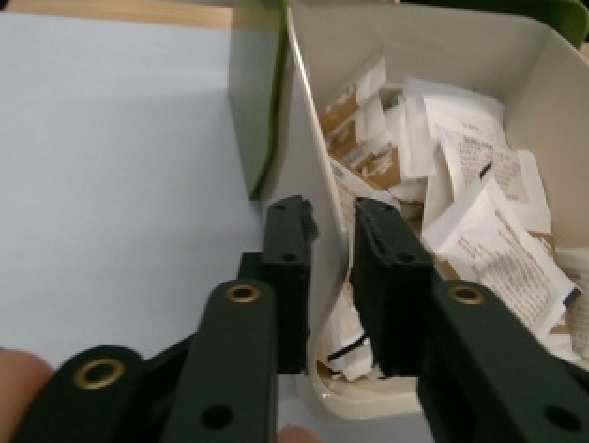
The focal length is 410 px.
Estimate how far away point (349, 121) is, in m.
0.172
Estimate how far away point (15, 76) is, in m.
0.284
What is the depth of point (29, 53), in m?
0.303
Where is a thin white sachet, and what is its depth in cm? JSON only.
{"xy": [477, 239], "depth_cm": 15.2}
